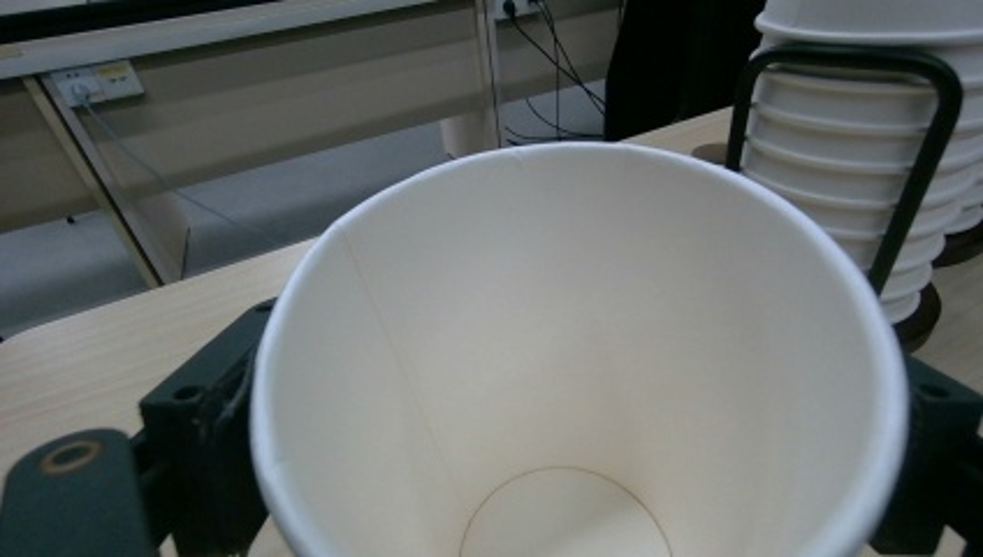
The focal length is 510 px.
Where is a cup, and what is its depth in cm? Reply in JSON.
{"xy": [580, 349], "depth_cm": 10.5}
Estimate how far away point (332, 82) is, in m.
1.480
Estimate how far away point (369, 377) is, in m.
0.087
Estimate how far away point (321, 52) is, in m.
1.431
